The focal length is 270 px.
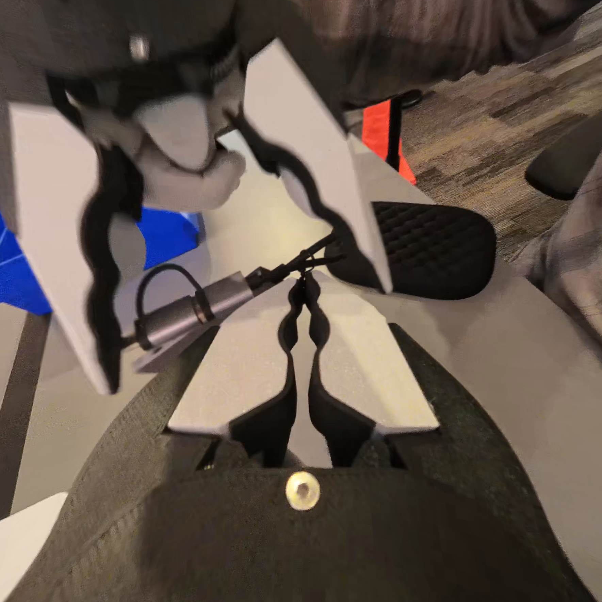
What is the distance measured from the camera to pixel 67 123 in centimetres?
9.0

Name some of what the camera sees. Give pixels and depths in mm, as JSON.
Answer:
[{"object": "hub", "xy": [190, 310], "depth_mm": 117}, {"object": "black armrest", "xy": [438, 249], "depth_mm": 298}]

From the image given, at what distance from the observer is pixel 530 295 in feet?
0.875

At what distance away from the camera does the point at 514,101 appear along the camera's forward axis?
161.1 centimetres

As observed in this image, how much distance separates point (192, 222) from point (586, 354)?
453 millimetres

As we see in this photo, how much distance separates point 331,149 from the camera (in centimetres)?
10.3

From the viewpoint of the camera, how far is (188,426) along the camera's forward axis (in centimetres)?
6.3

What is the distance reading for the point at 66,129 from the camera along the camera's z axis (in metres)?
0.090

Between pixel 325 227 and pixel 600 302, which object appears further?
pixel 325 227

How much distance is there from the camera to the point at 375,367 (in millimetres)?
78

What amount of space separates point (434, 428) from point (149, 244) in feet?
1.382

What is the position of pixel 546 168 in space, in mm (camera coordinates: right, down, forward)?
(287, -155, 316)

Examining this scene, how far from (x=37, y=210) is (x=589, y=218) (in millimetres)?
363

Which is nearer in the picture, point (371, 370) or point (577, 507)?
point (371, 370)

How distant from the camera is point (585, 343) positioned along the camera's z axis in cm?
23.4

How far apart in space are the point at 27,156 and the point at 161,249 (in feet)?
1.100

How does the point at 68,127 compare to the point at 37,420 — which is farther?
the point at 37,420

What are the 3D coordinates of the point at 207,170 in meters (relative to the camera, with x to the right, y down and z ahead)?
(-0.048, -0.068, 0.143)
